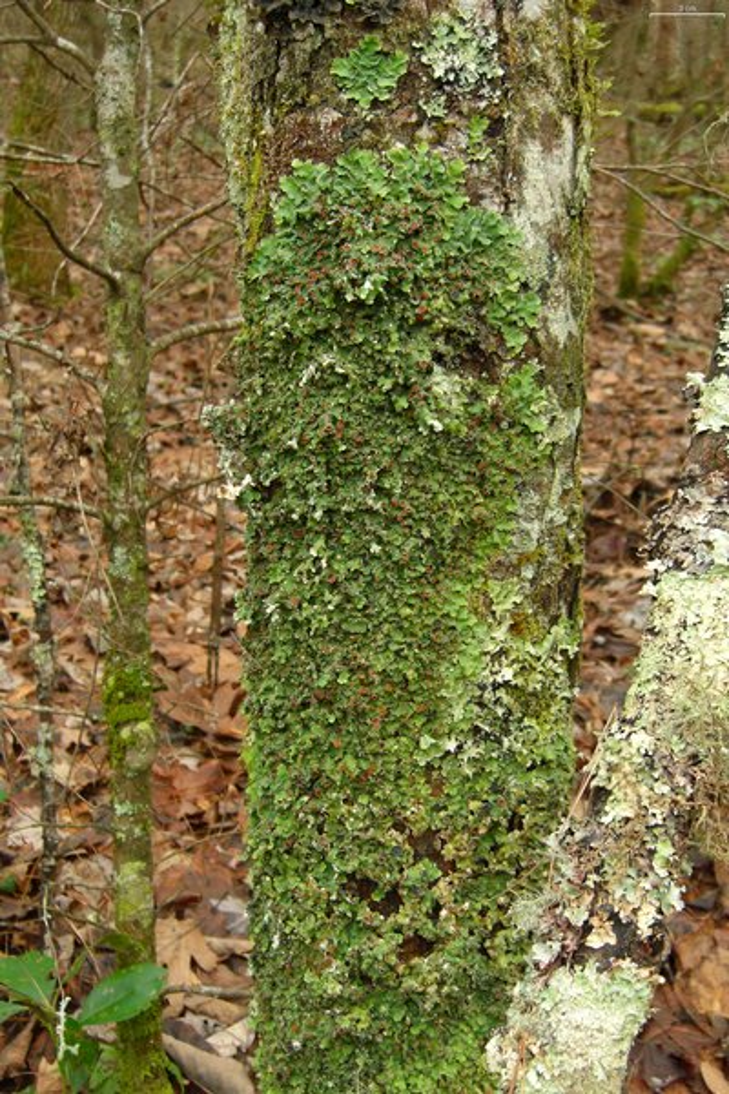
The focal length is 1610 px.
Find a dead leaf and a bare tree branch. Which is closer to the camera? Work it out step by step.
Dead leaf: at (183, 956), depth ≈ 88.4 cm
Bare tree branch: at (194, 332), depth ≈ 76.2 cm
Depths: 76.2 < 88.4
Closer: bare tree branch
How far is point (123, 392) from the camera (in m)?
0.740
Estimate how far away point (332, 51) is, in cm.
50.8
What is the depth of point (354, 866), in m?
0.531
